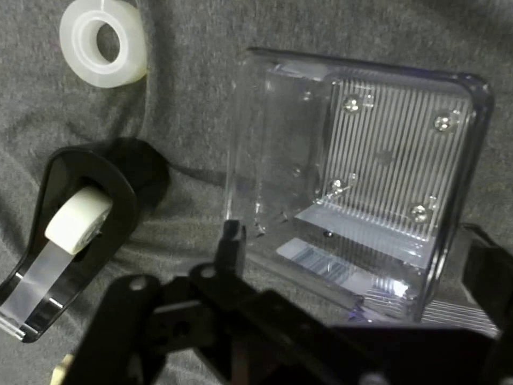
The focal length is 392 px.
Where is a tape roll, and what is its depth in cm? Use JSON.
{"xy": [136, 47], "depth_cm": 25.7}
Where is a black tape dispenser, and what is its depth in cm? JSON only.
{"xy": [137, 166], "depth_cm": 25.3}
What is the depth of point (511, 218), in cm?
25.5
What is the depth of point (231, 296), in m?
0.102
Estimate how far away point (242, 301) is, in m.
0.097
